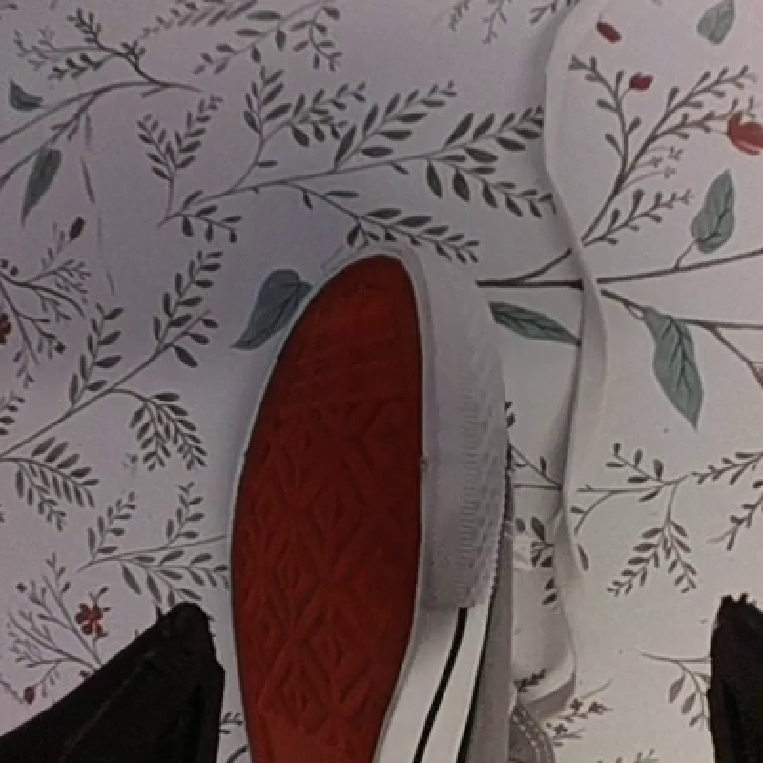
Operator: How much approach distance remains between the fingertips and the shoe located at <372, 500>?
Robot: The approach-axis offset between the TCP and the shoe located at <372, 500> is 1.7 inches.
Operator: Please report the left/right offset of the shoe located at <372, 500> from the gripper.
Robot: The horizontal offset in the image from the tool tip to the shoe located at <372, 500> is 0.8 inches left.
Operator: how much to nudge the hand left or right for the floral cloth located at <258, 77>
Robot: Measured sideways from the fingers, the position of the floral cloth located at <258, 77> is 3.0 inches left.
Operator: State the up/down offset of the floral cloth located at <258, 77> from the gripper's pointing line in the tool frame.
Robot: In the end effector frame, the vertical misalignment between the approach axis and the floral cloth located at <258, 77> is 2.8 inches up.
